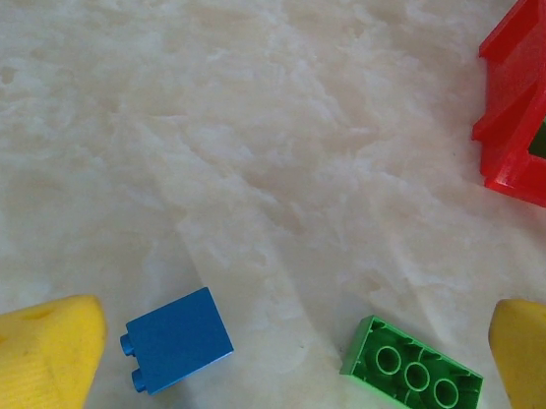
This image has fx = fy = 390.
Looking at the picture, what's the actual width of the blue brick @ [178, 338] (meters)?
Around 0.038 metres.
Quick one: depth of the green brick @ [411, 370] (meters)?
Around 0.195 metres.
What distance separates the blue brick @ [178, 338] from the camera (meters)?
Around 0.169 metres.
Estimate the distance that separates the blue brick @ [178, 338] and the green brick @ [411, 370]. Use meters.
Around 0.117 metres.
